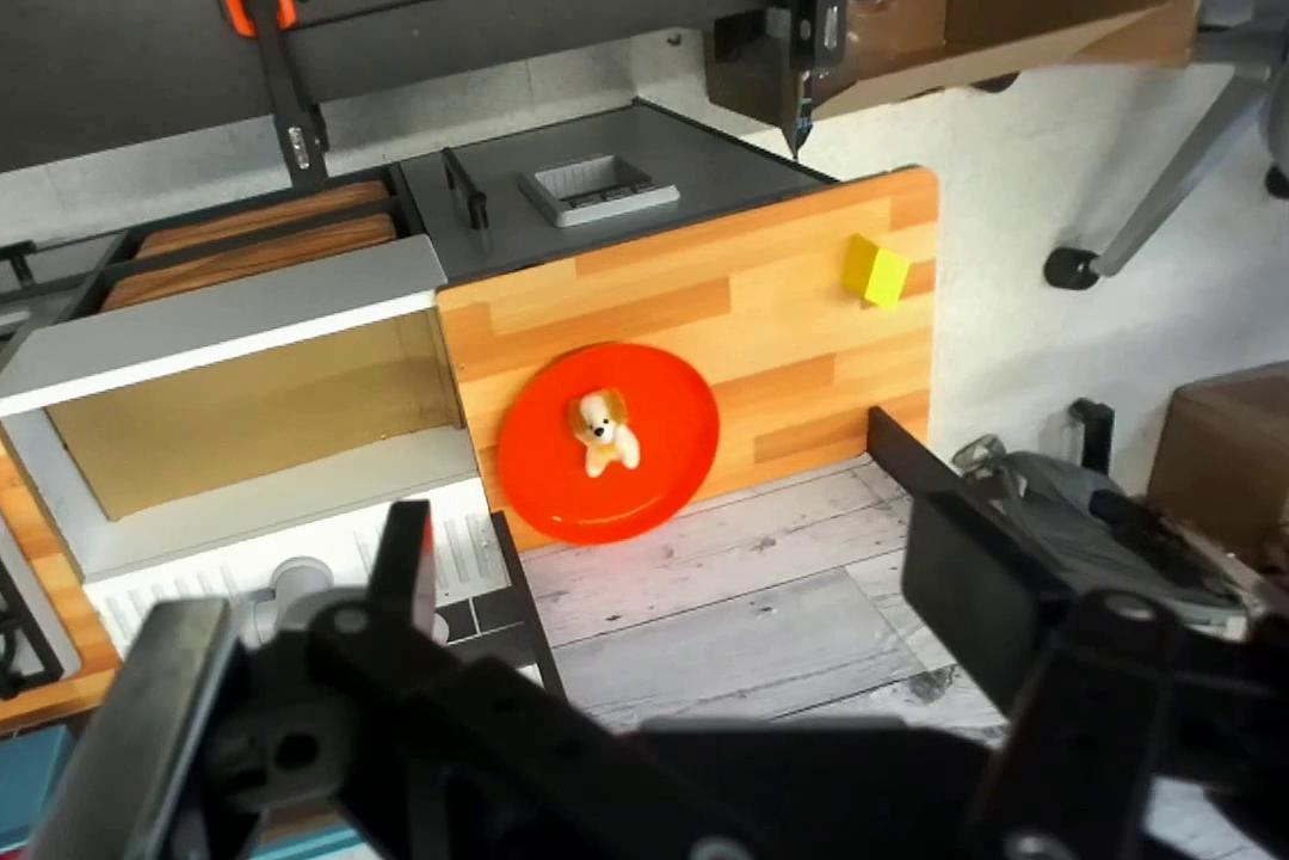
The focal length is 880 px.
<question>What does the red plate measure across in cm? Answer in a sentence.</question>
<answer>Edge to edge, the red plate spans 18.7 cm.</answer>
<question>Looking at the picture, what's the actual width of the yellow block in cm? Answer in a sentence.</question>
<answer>Measured across, the yellow block comes to 4.9 cm.</answer>
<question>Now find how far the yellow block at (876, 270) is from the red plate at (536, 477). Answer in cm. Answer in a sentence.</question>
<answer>As the crow flies, the red plate to the yellow block is 30.5 cm.</answer>
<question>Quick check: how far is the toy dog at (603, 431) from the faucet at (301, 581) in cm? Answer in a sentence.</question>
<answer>Between the toy dog and the faucet, the distance is 27.1 cm.</answer>
